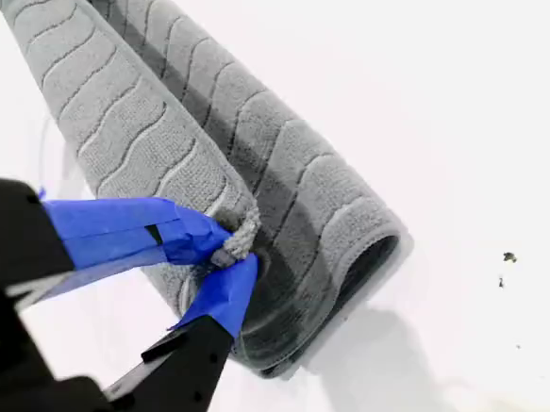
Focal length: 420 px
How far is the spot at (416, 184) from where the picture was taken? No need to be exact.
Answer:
16 cm.
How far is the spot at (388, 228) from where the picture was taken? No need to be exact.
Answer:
14 cm.
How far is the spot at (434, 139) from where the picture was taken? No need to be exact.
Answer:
15 cm.
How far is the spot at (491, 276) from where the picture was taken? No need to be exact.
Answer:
14 cm.
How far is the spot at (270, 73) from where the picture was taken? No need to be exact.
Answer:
20 cm.
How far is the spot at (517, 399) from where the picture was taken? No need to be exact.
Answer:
13 cm.
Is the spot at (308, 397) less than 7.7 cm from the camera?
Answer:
No.
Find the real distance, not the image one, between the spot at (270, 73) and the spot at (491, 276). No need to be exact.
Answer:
13 cm.
